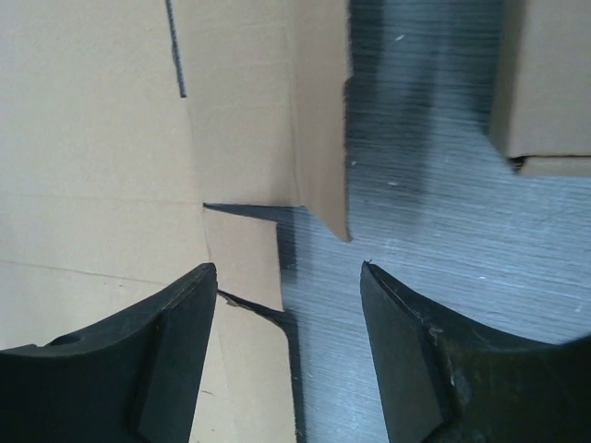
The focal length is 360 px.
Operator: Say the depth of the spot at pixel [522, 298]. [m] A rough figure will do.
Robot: 0.18
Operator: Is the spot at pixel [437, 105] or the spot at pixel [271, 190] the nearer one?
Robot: spot at pixel [437, 105]
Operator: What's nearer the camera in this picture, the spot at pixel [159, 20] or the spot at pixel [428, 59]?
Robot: spot at pixel [428, 59]
